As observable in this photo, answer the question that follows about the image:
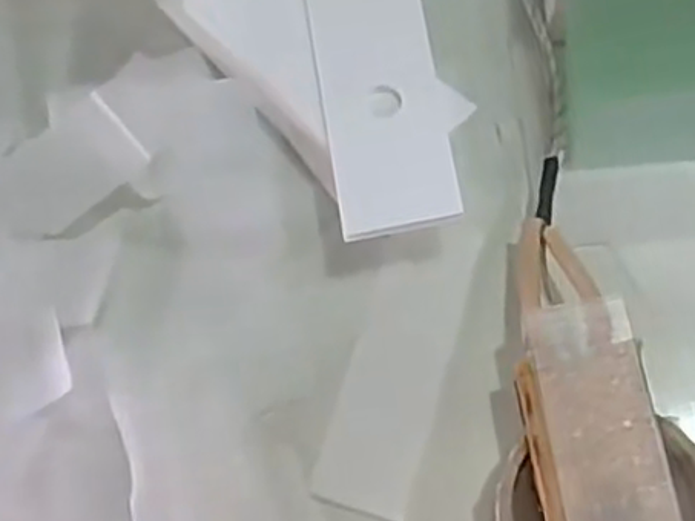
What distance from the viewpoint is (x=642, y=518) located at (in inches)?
13.45

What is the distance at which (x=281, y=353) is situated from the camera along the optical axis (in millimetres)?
418

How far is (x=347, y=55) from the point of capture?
16.81 inches

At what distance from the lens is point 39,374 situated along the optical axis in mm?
409

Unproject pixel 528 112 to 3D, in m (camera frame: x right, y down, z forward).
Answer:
(0.089, -0.073, 0.446)

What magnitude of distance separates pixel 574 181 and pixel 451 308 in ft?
0.266

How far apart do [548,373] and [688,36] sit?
171 millimetres

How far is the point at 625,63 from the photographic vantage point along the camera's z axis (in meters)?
0.411

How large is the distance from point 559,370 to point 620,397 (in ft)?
0.088

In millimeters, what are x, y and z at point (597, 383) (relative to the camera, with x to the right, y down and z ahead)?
(101, 50, 360)

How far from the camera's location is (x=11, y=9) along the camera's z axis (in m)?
0.511

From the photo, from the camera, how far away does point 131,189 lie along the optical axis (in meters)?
0.445

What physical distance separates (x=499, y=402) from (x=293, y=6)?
0.205 metres

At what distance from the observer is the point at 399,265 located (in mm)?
432

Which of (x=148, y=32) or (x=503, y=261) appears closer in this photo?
(x=503, y=261)

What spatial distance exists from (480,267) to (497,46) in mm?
117

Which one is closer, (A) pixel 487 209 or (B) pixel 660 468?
(B) pixel 660 468

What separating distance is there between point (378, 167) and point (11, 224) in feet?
0.554

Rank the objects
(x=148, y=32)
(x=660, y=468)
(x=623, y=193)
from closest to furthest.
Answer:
(x=660, y=468)
(x=623, y=193)
(x=148, y=32)

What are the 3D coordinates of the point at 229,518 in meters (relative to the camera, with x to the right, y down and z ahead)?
(-0.048, 0.108, 0.391)

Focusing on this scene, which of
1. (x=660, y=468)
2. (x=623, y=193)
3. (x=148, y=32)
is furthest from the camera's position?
(x=148, y=32)

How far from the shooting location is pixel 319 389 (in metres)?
0.412

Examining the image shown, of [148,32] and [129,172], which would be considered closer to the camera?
[129,172]
